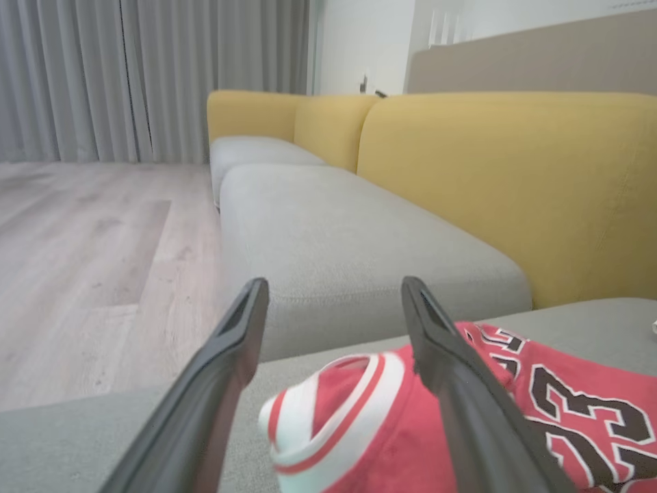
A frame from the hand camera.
<question>Is it the case that the surface at (524, 396) lies farther from the camera than the surface at (146, 41)? True or false?</question>
<answer>False.</answer>
<question>Depth comparison between the surface at (432, 114) and the surface at (552, 274): which is farther?</question>
<answer>The surface at (432, 114).</answer>
<question>Let me know whether the surface at (272, 350) is farther from the camera than 700mm. True or false?</question>
<answer>False.</answer>
<question>Can you estimate how far the surface at (146, 41) is from the surface at (445, 350)? In millimetres, please.</question>
<answer>3529mm.</answer>
<question>What's the camera depth reading for the surface at (445, 350)? In millimetres, please.</question>
<answer>79mm.</answer>
